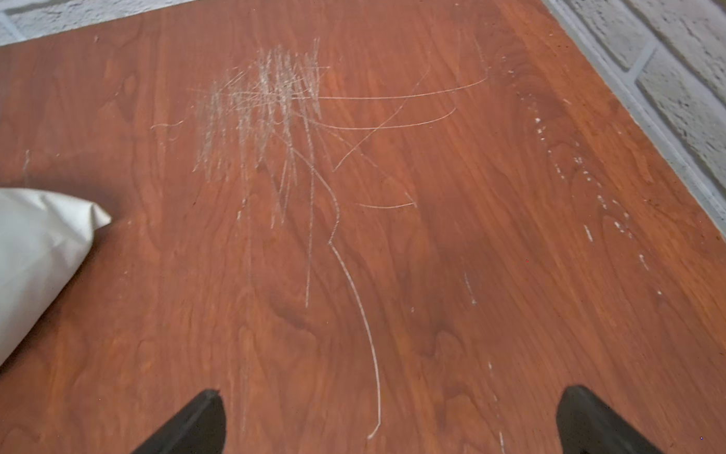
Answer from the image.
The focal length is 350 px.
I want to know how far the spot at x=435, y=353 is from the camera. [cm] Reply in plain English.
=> Seen from the camera, the spot at x=435, y=353 lies at a depth of 21.2 cm.
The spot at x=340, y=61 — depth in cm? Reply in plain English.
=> By my estimate, the spot at x=340, y=61 is 33.3 cm from the camera.
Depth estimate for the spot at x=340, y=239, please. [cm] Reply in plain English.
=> The spot at x=340, y=239 has a depth from the camera of 25.3 cm.
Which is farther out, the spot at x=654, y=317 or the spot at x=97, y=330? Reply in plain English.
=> Of the spot at x=654, y=317 and the spot at x=97, y=330, the one with the larger depth is the spot at x=97, y=330.
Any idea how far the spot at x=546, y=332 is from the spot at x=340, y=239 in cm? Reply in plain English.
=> Measured point to point, the spot at x=546, y=332 and the spot at x=340, y=239 are 14.6 cm apart.
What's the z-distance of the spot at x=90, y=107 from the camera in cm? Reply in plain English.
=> The spot at x=90, y=107 sits 35.0 cm from the camera.
